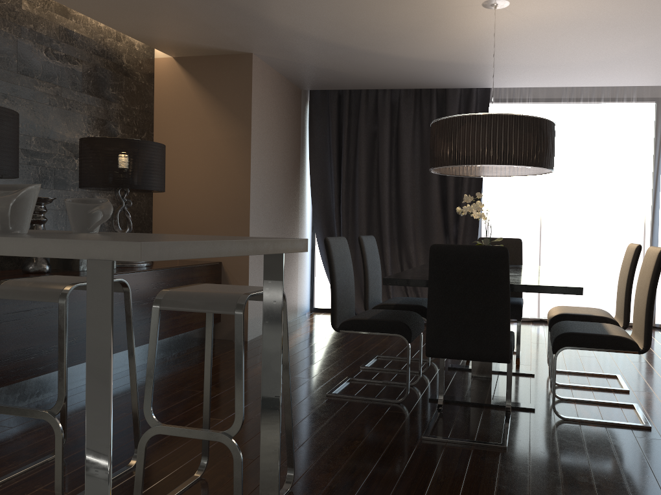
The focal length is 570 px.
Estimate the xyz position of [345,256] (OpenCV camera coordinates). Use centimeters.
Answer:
(10, 6, 368)

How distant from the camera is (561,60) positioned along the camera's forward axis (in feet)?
15.4

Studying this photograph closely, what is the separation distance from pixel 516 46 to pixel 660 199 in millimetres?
2680

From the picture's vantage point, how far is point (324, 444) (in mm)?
2725

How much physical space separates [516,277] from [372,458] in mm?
1377

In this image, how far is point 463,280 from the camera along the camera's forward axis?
2.65m

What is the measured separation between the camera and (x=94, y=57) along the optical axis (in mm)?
4661

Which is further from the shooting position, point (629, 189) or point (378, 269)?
point (629, 189)

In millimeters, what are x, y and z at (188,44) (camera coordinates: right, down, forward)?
(-1164, -1682, 4853)

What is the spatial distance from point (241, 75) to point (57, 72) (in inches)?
55.0

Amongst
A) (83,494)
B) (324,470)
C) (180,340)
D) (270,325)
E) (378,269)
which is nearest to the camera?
(270,325)

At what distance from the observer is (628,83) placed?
208 inches

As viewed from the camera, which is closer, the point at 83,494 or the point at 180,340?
the point at 83,494

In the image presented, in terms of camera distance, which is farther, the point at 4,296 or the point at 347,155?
the point at 347,155

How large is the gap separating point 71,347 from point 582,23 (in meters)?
3.95

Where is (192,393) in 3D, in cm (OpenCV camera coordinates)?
(-83, 88, 357)

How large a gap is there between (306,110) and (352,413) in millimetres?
4133

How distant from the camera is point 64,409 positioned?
2663mm

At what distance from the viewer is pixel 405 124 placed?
6.21 metres

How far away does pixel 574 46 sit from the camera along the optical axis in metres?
4.31

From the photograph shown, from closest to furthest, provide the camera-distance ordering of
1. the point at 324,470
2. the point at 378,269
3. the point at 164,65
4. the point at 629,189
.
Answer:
the point at 324,470, the point at 378,269, the point at 164,65, the point at 629,189

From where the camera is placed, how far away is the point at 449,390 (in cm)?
359

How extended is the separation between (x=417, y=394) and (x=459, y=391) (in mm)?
278
